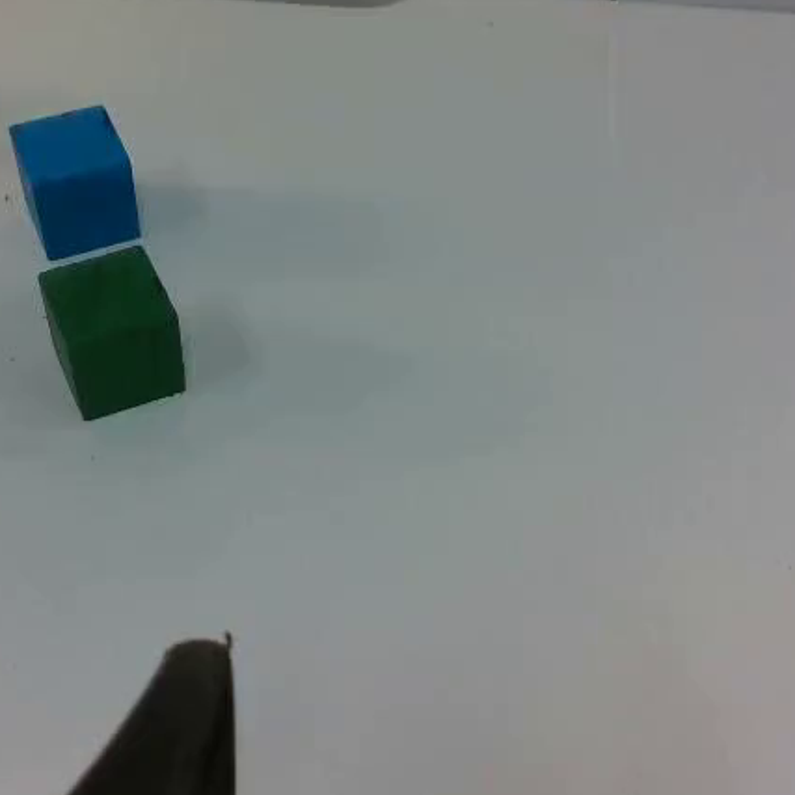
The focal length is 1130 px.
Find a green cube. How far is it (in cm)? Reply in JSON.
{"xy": [112, 319], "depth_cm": 47.7}
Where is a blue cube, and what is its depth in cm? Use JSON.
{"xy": [71, 157], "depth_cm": 54.5}
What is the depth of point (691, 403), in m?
0.51
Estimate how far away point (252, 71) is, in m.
0.68
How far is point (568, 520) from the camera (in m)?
0.47
